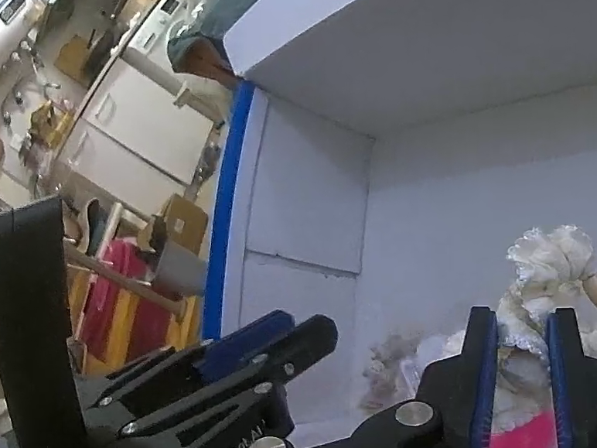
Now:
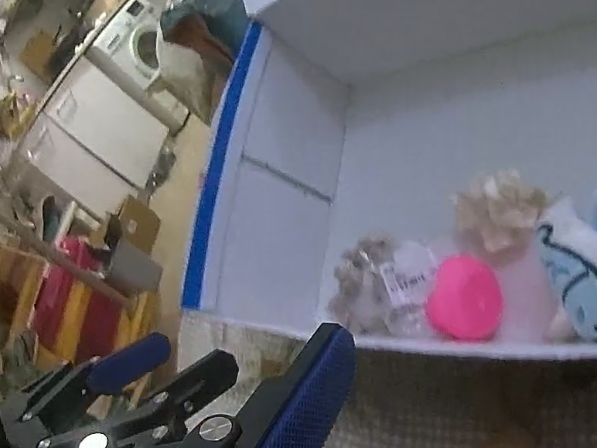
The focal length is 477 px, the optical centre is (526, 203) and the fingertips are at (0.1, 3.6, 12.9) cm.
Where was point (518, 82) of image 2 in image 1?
[570, 149]
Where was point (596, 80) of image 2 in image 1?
out of view
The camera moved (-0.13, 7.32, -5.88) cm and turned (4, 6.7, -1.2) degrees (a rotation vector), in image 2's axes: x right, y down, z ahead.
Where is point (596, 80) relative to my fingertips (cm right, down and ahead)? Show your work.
Match in image 1: out of view, so can't triangulate
Depth by eye ≈ 29.8 cm
Right of the camera ≈ 4.5 cm
Down from the camera ≈ -7.9 cm
Offset = (right, down, depth) − fingertips = (4.5, -7.9, 29.8) − (0.1, 3.6, 12.9) = (4.4, -11.5, 16.9) cm
Would closing now pinch that exact spot? no
